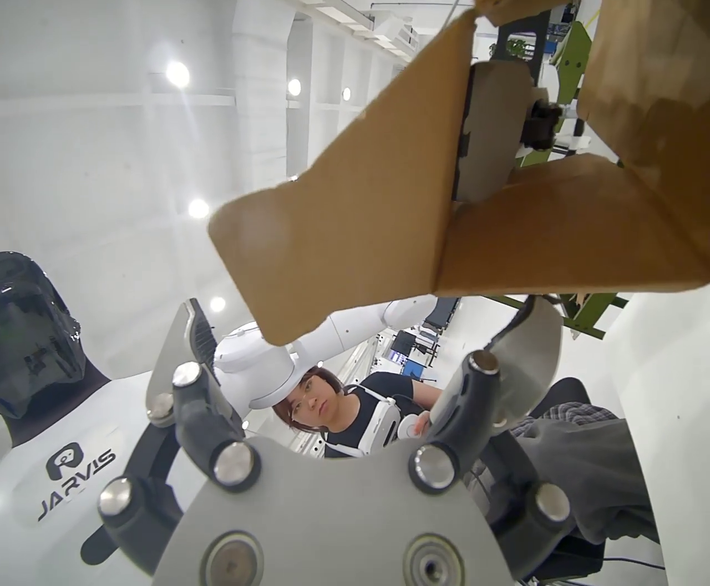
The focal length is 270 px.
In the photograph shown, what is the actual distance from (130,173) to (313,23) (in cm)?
339.3

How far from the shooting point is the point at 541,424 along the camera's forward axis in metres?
0.44

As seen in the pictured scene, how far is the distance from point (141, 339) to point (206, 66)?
3837 millimetres

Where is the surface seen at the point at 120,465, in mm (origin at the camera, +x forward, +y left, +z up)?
(217, 204, -169)

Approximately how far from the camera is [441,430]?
0.07 m

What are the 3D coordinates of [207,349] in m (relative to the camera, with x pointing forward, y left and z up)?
(0.096, 0.052, -0.027)

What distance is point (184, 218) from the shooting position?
3.71 metres

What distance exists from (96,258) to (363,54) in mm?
5440

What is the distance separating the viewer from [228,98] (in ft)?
11.78

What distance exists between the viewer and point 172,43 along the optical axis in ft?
9.70

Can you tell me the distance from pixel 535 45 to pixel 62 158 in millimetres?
4142

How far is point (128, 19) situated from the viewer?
8.438 feet

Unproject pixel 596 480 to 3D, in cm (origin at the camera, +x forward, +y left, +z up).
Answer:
(33.6, -36.5, -29.7)

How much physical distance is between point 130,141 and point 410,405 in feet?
13.42

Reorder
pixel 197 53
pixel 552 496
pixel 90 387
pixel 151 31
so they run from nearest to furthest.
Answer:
pixel 552 496 < pixel 90 387 < pixel 151 31 < pixel 197 53

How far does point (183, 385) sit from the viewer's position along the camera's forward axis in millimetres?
72

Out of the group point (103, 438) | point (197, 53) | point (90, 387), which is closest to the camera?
point (103, 438)

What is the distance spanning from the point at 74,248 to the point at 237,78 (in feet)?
9.78

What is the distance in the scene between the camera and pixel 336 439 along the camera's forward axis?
734 millimetres

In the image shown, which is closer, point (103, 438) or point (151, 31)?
point (103, 438)

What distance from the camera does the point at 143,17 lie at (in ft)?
8.73

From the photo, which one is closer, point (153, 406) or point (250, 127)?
point (153, 406)

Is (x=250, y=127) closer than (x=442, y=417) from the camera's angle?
No
